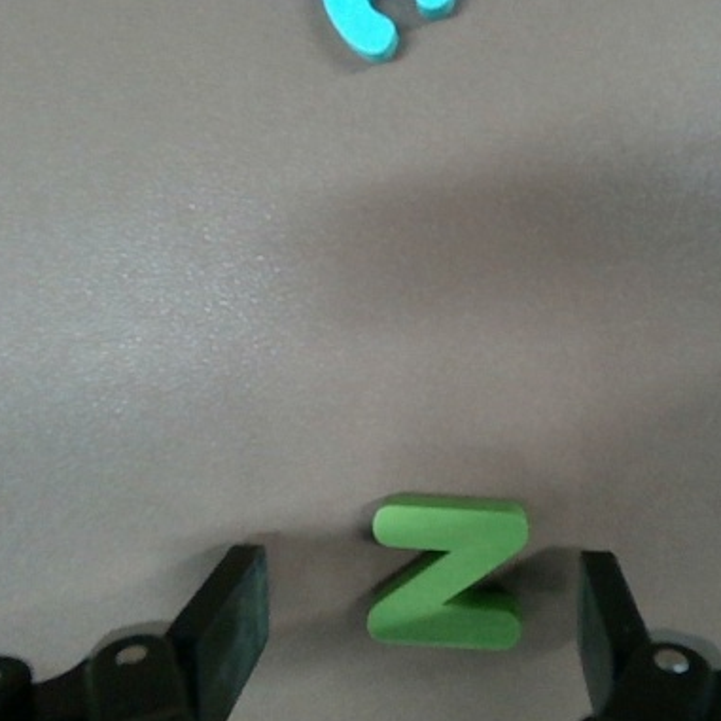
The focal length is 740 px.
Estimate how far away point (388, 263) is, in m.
0.15
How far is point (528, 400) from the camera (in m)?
0.15
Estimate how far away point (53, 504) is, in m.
0.15
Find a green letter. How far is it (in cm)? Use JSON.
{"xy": [430, 608], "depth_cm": 15.1}
